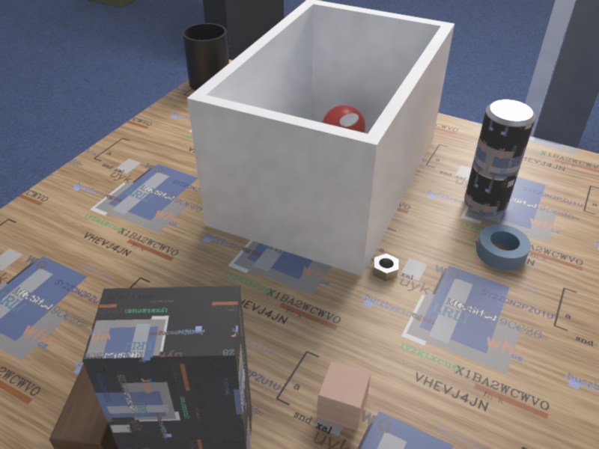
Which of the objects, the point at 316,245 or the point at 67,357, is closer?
the point at 67,357

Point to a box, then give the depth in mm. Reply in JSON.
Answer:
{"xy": [171, 367], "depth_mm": 358}

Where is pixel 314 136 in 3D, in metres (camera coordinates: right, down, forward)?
(0.014, -0.082, 0.539)

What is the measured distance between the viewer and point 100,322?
0.372 metres

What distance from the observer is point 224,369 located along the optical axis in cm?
36.1

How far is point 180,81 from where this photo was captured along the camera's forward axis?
2.678 meters

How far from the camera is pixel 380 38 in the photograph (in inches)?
29.88

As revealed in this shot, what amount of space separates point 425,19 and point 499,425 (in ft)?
1.614

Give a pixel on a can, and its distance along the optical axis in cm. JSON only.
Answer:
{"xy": [499, 156], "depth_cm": 64.4}

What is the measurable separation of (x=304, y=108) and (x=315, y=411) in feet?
1.568

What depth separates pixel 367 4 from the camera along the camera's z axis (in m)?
3.402

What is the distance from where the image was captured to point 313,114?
878 millimetres

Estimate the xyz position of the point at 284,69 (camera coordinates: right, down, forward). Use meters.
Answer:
(-0.020, -0.200, 0.741)

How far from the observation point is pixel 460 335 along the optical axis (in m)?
0.568

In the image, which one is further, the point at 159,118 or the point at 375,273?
the point at 159,118

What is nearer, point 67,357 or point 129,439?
point 129,439

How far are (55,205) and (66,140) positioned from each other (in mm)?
1732

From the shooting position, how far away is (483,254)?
0.641m

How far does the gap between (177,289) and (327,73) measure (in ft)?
1.703
